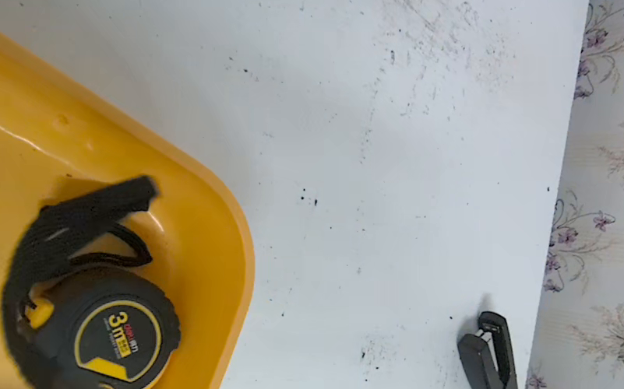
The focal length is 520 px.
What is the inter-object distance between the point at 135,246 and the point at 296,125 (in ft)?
0.421

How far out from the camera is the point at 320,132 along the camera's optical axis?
0.370m

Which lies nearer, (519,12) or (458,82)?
(458,82)

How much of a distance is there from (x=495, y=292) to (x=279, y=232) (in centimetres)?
27.8

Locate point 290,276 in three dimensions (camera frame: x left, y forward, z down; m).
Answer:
(0.013, 0.354, 0.054)

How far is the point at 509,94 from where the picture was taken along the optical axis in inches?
20.30

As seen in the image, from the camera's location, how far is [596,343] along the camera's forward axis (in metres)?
0.592

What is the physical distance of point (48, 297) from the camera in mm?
244

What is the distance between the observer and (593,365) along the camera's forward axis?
0.588 meters

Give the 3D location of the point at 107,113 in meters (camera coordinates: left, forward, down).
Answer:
(0.077, 0.219, -0.027)

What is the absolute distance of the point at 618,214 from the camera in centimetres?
60.9

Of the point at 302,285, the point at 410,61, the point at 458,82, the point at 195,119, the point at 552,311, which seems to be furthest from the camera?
the point at 552,311

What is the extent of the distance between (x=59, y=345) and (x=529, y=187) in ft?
1.541

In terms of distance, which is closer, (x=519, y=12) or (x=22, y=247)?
(x=22, y=247)

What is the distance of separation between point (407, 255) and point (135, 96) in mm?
235

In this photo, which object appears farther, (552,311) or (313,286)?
(552,311)

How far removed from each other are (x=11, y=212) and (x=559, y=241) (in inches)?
24.06

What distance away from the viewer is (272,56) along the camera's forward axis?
34.5 centimetres

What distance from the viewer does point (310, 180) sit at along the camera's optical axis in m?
0.364

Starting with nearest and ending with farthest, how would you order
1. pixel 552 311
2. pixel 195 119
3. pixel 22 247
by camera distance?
pixel 22 247 < pixel 195 119 < pixel 552 311

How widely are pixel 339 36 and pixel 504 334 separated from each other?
298 mm

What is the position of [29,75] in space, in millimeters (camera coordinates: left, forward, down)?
(101, 211, -37)

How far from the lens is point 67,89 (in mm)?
211
